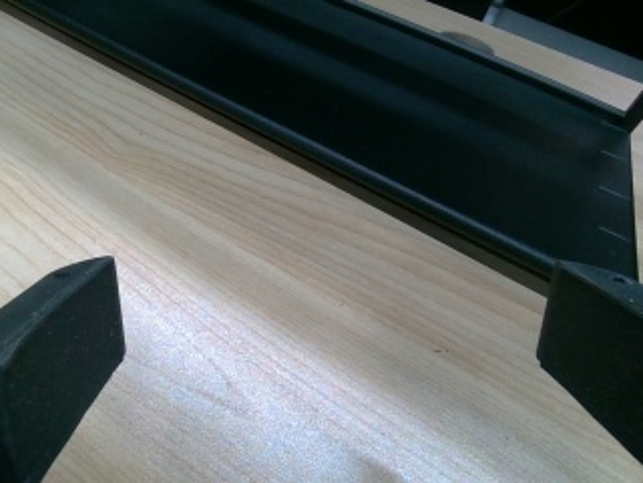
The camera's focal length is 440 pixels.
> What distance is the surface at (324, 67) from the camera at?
~19.5 centimeters
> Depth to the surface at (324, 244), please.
~14.0 centimeters
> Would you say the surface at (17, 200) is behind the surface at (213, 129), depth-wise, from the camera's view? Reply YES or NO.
NO
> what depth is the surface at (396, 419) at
~10.7 centimeters
